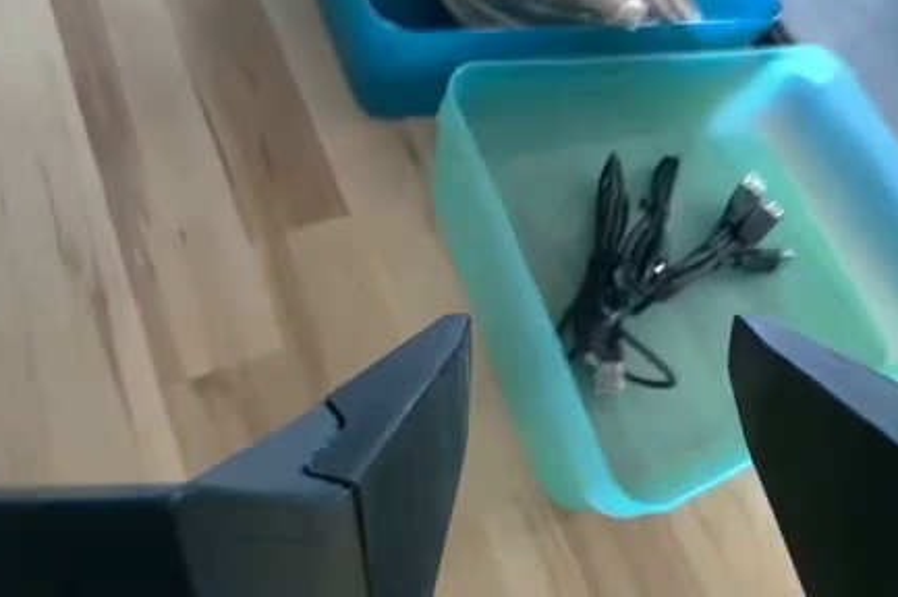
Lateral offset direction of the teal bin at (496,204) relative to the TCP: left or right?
Left
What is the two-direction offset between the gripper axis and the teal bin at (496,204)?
Left: 2.9 centimetres, down: 2.4 centimetres
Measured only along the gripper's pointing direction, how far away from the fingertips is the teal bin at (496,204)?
About 14.0 centimetres
